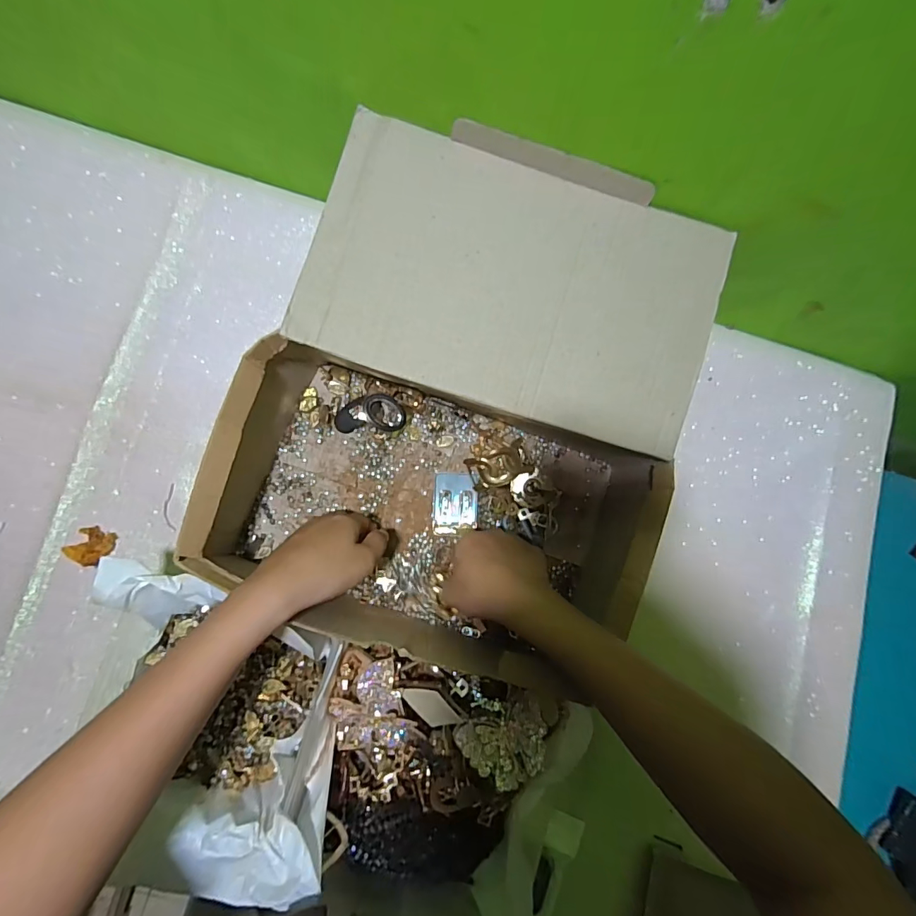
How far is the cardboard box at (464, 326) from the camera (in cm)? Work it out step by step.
Edges: (532, 143), (364, 643)
Actual size ≈ 45.1 cm
Apparent size = √((532 - 364)² + (643 - 143)²) = 527 px
Focal length ≈ 460 px
Distance from the camera = focal length · actual size / apparent size = 460 · 45.1 / 527 = 39.4 cm
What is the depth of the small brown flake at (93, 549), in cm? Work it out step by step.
Edges: (113, 532), (80, 566)
Actual size ≈ 4.3 cm
Apparent size = √((113 - 80)² + (566 - 532)²) = 47 px
Distance from the camera = focal length · actual size / apparent size = 460 · 4.3 / 47 = 42.1 cm
